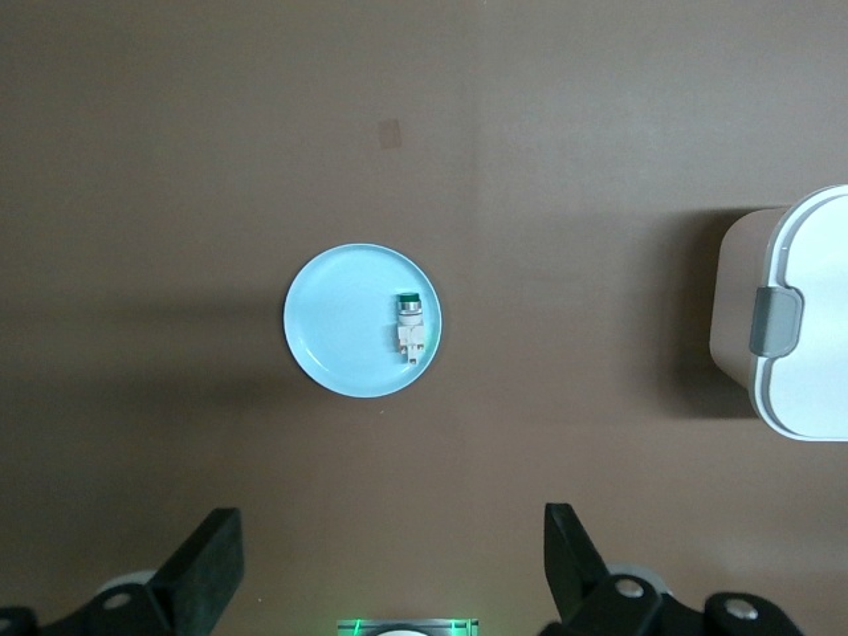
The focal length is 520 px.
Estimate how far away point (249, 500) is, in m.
0.67
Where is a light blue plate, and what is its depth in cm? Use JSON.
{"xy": [339, 314], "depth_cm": 61.2}
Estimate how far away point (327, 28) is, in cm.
54.7
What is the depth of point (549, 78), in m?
0.56
